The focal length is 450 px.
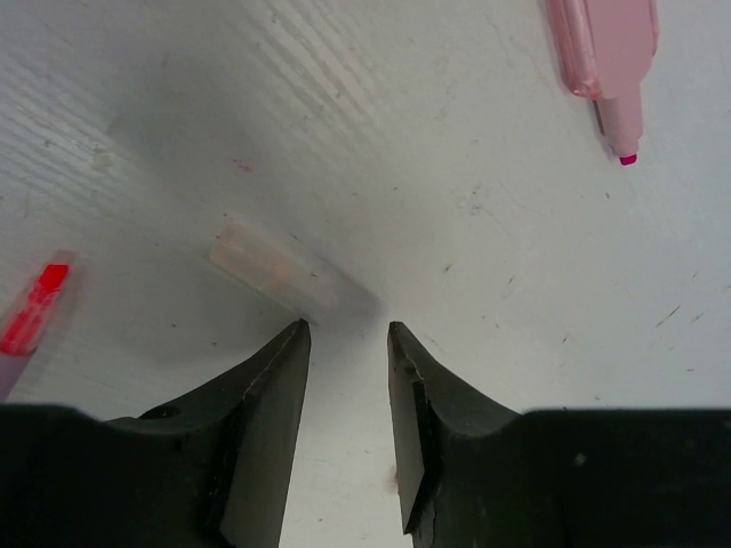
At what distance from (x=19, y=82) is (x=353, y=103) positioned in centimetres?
7.4

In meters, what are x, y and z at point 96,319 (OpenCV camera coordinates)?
(-0.075, 0.011, 0.123)

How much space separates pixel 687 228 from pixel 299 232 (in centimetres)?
17.2

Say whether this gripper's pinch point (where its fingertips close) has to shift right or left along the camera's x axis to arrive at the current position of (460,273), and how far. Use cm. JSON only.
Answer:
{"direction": "right", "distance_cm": 4.0}

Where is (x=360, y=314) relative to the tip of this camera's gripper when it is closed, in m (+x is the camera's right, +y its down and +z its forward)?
(0.004, -0.005, 0.005)

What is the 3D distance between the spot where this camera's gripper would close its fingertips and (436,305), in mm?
37

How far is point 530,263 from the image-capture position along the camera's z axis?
17.1cm

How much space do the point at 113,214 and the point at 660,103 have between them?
17.6 cm

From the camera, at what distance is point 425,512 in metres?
0.068

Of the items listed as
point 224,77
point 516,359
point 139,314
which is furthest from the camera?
point 516,359

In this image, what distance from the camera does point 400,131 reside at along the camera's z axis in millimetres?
126

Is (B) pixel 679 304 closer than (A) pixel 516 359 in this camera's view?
No

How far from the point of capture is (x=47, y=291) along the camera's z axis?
110 millimetres

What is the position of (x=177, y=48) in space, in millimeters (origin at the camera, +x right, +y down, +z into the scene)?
(-42, -52, 99)

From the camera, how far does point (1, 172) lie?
0.099 m

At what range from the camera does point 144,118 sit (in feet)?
0.338

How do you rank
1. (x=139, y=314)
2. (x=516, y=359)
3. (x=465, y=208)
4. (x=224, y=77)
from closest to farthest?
1. (x=224, y=77)
2. (x=139, y=314)
3. (x=465, y=208)
4. (x=516, y=359)

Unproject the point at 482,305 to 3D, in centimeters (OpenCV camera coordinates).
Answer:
(4.5, 1.0, 17.3)

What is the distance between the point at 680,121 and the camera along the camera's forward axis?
0.527 feet

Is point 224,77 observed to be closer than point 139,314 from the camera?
Yes

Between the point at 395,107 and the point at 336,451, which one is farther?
the point at 336,451

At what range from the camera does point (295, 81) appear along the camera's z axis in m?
0.110

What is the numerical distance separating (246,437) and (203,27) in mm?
87

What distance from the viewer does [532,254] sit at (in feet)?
0.553

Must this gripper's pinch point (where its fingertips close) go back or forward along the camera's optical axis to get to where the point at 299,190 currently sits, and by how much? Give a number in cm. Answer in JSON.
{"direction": "back", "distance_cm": 2.4}

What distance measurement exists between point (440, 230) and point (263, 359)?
0.074 m
